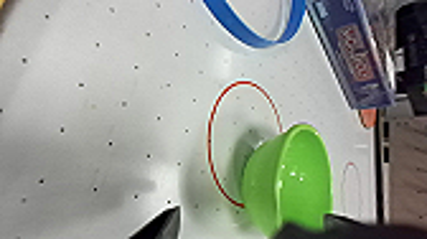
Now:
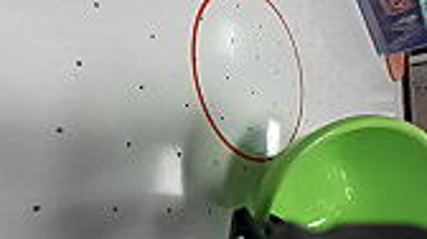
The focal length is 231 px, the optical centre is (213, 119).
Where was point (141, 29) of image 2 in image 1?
[179, 128]
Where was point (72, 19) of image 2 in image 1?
[145, 130]
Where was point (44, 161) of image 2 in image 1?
[128, 215]
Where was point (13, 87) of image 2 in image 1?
[118, 174]
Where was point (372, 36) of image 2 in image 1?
[346, 96]
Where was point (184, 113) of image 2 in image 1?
[200, 178]
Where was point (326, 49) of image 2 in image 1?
[303, 114]
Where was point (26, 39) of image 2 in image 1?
[125, 146]
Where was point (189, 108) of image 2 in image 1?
[204, 174]
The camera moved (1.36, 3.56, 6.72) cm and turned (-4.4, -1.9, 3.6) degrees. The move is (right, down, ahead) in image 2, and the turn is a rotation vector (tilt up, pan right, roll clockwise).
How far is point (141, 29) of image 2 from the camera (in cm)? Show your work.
Match in image 1: (179, 128)
Lens distortion: small
Corrected for the turn = (179, 128) rotated by (4.4, 1.9, -3.6) degrees = (187, 112)
Parallax in y = 112 − 29 = 83 px
Pixels from centre = 112 − 119 = -7 px
Depth = (focal length × move down − pixels from centre × move ahead) ÷ parallax = (231 × 3.56 − (-7) × 6.72) ÷ 83 = (822.36 − (-47.04)) ÷ 83 = 869.4 ÷ 83 = 10.5 cm
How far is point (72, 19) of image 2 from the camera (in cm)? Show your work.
Match in image 1: (145, 130)
Lens distortion: small
Corrected for the turn = (145, 130) rotated by (4.4, 1.9, -3.6) degrees = (154, 116)
Parallax in y = 116 − 19 = 97 px
Pixels from centre = 116 − 119 = -3 px
Depth = (focal length × move down − pixels from centre × move ahead) ÷ parallax = (231 × 3.56 − (-3) × 6.72) ÷ 97 = (822.36 − (-20.16)) ÷ 97 = 842.52 ÷ 97 = 8.7 cm
